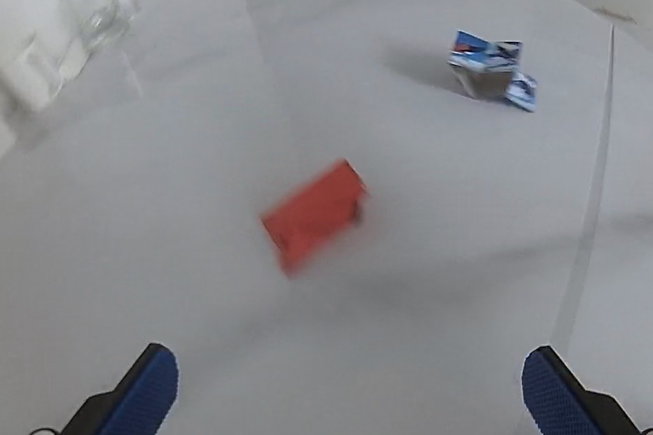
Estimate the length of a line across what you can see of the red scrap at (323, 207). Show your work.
Real size ≈ 7.4 cm
Opposite edges: (275, 246), (361, 178)
Apparent size = √((361 − 275)² + (246 − 178)²) = 110 px
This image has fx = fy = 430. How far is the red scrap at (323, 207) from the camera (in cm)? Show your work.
Distance = focal length × real size / apparent size = 430 × 7.4 / 110 = 28.9 cm
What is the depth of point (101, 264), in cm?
31.8
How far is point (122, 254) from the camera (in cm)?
32.1
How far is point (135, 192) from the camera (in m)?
0.359
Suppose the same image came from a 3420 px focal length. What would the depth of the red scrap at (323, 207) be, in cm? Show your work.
Distance = focal length × real size / apparent size = 3420 × 7.4 / 110 = 230.1 cm
